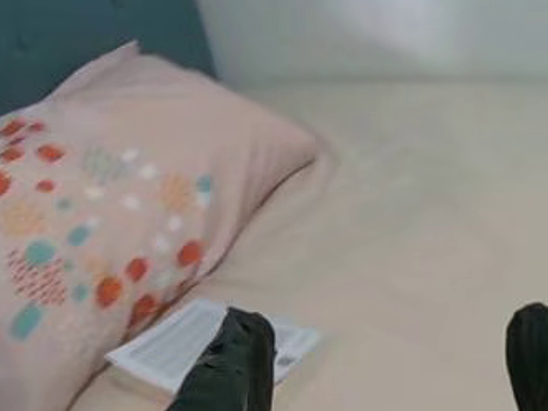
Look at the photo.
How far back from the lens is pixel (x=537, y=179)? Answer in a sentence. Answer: Pixel (x=537, y=179) sits 0.851m from the camera.
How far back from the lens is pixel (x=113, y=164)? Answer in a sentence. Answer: Pixel (x=113, y=164) sits 0.847m from the camera.
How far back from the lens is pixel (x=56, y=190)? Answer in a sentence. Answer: Pixel (x=56, y=190) sits 0.796m from the camera.
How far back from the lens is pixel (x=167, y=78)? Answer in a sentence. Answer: Pixel (x=167, y=78) sits 1.031m from the camera.
